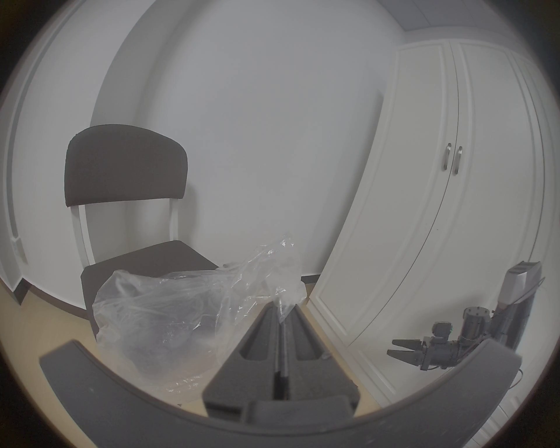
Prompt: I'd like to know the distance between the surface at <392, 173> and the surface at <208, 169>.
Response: 32.0 inches.

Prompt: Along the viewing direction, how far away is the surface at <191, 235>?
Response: 26.7 inches.

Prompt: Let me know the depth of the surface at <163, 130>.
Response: 17.9 inches.

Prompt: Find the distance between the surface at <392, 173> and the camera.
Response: 21.6 inches.

